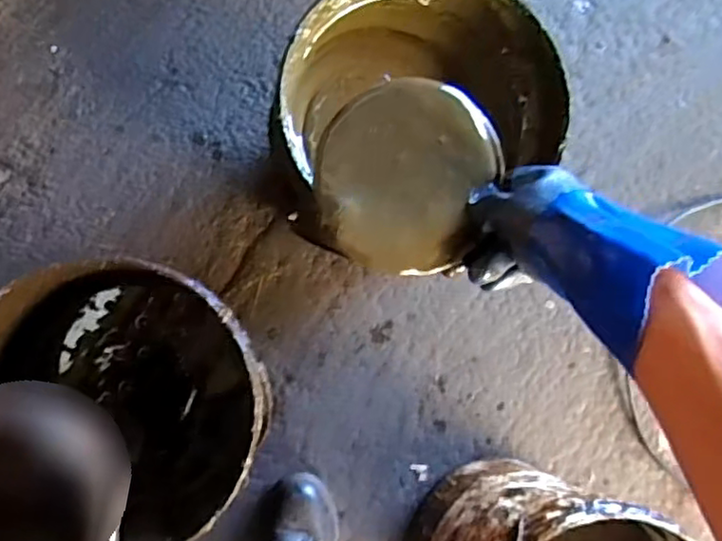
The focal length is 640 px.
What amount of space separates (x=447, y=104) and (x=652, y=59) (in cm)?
87.9

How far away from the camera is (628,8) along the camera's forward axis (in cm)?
117.3

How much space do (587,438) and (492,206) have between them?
2.535 feet

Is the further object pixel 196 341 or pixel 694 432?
pixel 196 341

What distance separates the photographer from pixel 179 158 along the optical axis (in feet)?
3.310

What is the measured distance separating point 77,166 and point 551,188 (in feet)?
2.605

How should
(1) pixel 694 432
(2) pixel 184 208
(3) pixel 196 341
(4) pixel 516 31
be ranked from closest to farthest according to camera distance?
1. (1) pixel 694 432
2. (4) pixel 516 31
3. (3) pixel 196 341
4. (2) pixel 184 208

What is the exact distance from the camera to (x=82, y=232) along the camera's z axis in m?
0.984

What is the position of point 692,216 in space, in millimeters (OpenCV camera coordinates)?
(591, -95, 1171)

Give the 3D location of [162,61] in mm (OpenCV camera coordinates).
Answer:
(-321, -338, 1019)

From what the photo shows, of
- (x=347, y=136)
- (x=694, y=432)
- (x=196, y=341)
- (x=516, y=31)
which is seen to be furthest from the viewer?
(x=196, y=341)

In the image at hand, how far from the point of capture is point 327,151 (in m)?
0.482

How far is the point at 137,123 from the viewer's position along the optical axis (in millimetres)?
1002

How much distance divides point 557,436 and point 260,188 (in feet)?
2.151

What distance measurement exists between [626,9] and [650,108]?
18.1 cm

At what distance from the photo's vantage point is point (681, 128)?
3.900 feet

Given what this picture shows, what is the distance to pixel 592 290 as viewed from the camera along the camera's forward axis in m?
0.409

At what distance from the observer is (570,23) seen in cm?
114.9

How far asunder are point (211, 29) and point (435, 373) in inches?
26.59

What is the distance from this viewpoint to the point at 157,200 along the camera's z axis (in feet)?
3.290

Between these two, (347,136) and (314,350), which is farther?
(314,350)

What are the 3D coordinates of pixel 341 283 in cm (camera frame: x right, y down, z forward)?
(-3.2, 2.1, 103.0)

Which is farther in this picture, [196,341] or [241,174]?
[241,174]
